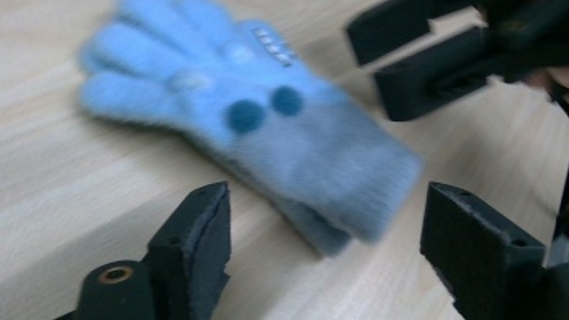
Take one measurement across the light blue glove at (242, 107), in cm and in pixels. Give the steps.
Physical size ≈ 12.9 cm
Edges: (106, 25), (400, 203)
Size in the image = √((400 − 106)² + (203 − 25)²) = 344 px
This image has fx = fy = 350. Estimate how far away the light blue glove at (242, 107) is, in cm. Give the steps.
Distance from the camera = focal length × physical size ÷ size in the image = 350 × 12.9 ÷ 344 = 13.1 cm
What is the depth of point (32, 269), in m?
0.09
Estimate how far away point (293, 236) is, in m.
0.14
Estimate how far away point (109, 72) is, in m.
0.12
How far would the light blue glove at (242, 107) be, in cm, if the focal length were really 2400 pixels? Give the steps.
Distance from the camera = focal length × physical size ÷ size in the image = 2400 × 12.9 ÷ 344 = 90.0 cm
